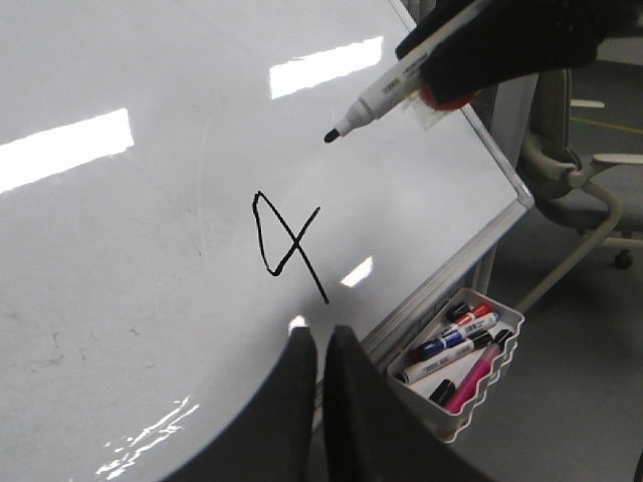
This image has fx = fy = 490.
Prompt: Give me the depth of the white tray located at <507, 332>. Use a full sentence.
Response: The z-distance from the camera to the white tray located at <507, 332> is 0.614 meters.

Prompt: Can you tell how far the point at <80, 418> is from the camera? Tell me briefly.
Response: The point at <80, 418> is at a depth of 0.232 meters.

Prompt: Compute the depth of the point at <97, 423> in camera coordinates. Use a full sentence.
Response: From where the picture was taken, the point at <97, 423> is about 0.235 meters away.

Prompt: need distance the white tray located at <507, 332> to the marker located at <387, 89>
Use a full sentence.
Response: In the real scene, the white tray located at <507, 332> and the marker located at <387, 89> are separated by 0.480 meters, point to point.

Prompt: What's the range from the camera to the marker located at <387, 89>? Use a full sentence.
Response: The distance from the camera to the marker located at <387, 89> is 0.225 meters.

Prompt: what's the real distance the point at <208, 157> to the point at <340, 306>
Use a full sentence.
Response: A string stretched from the point at <208, 157> to the point at <340, 306> would measure 0.138 meters.

